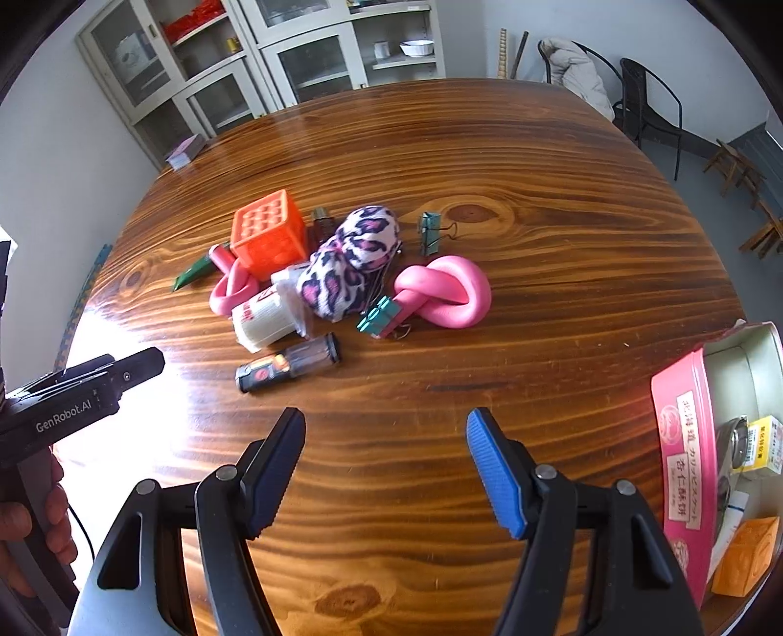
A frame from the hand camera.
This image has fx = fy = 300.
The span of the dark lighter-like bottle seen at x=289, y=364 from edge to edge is 2.2 cm.
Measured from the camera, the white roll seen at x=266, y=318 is 19.5 cm away.
